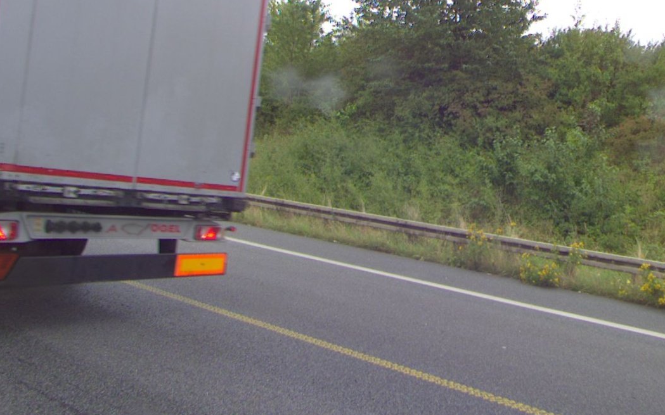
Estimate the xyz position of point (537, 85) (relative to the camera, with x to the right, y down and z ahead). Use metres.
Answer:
(7.23, -4.15, 21.16)

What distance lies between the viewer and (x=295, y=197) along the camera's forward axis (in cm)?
1927

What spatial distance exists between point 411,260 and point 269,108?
765cm

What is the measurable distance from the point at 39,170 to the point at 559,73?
19.5 m

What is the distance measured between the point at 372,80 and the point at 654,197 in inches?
516

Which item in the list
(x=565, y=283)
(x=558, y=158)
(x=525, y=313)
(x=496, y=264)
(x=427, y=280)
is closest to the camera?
(x=525, y=313)

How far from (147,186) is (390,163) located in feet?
49.5

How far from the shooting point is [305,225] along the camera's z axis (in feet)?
53.5

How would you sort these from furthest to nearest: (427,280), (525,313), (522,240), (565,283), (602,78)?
(602,78), (522,240), (565,283), (427,280), (525,313)

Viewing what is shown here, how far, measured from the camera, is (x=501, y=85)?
2084cm

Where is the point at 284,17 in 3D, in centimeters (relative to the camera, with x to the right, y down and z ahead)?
(-45, -179, 623)

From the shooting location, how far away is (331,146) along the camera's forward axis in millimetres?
22397

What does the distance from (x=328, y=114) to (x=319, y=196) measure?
686 cm

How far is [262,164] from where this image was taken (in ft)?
20.6

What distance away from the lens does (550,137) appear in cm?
2006

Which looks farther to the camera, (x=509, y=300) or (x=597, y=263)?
(x=597, y=263)

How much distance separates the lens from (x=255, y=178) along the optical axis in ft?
20.0

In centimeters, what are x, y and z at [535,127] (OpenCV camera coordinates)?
(709, -269, 2097)

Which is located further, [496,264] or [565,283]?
[496,264]

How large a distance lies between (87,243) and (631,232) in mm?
13754

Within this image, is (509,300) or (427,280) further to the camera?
(427,280)

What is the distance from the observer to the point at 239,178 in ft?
19.9

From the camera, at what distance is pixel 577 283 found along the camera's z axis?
1165 centimetres
